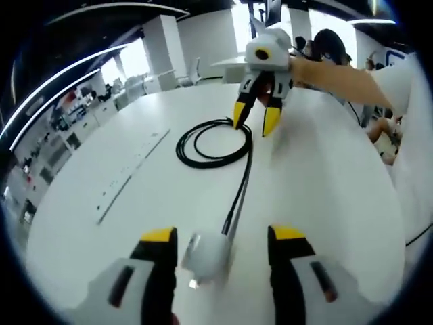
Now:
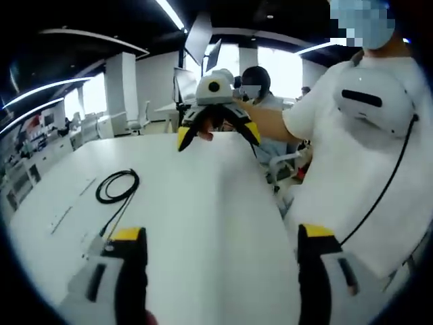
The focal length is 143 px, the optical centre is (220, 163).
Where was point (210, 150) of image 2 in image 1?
[314, 107]
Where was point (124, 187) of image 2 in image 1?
[230, 143]
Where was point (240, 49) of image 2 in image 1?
[290, 11]
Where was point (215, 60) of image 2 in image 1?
[279, 15]
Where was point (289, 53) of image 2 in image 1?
[341, 20]
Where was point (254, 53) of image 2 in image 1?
[306, 15]
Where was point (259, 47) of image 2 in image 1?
[310, 10]
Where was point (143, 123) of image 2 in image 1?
[195, 80]
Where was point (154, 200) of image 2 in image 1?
[289, 162]
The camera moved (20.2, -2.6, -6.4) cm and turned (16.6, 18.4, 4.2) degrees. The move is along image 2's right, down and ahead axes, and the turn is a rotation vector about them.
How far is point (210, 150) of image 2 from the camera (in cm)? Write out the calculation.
In image 1: (314, 107)
Lens distortion: too large to triangulate
Depth: about 55.6 cm
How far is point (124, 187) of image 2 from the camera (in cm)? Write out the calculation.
In image 1: (230, 143)
Lens distortion: too large to triangulate
Depth: about 33.7 cm
